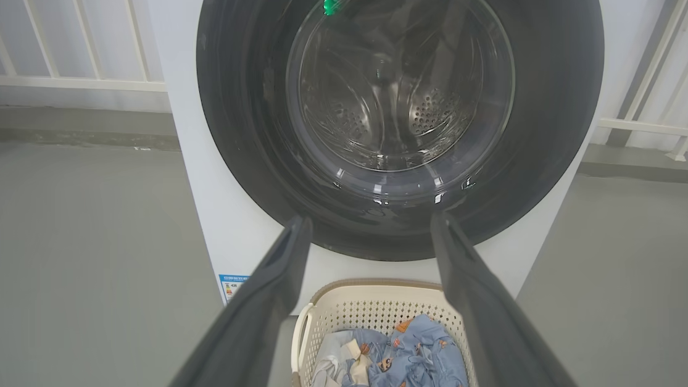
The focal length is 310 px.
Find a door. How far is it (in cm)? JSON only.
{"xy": [244, 106], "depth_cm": 37.1}
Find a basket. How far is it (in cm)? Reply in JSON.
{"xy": [371, 308], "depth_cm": 56.1}
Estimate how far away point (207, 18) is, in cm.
31.2
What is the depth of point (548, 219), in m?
0.51
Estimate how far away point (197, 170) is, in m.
0.43
